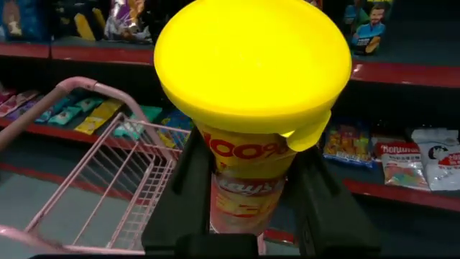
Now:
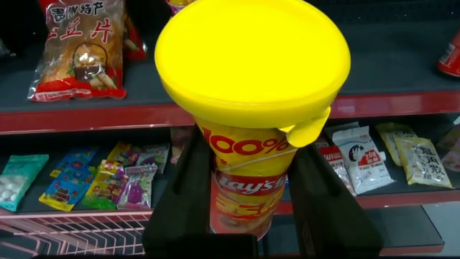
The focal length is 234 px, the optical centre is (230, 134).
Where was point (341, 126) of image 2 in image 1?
[424, 128]
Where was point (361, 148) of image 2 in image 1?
[445, 149]
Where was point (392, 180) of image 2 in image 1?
out of view
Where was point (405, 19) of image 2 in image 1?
out of view
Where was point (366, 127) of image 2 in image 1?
[455, 131]
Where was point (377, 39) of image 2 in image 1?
out of view
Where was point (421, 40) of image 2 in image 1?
out of view
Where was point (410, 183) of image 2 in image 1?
out of view
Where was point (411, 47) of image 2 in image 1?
out of view
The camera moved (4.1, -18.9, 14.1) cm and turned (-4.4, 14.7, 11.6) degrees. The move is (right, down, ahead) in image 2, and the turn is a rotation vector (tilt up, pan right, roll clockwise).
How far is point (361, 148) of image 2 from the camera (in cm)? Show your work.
In image 1: (445, 149)
Lens distortion: small
With the camera's turn undone = (445, 149) rotated by (4.4, -14.7, -11.6) degrees = (352, 99)
Shift in y = 99 - 148 = -49 px
Pixels from centre = 99 - 134 = -35 px
Depth = (focal length · move down - pixels from centre · move ahead) / shift = (234 · (-18.9) - (-35) · 14.1) / (-49) = (-4422.6 - (-493.5)) / (-49) = -3929.1 / (-49) = 80.2 cm
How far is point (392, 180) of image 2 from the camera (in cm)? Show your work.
In image 1: out of view, so can't triangulate
Depth by eye ≈ 76.0 cm
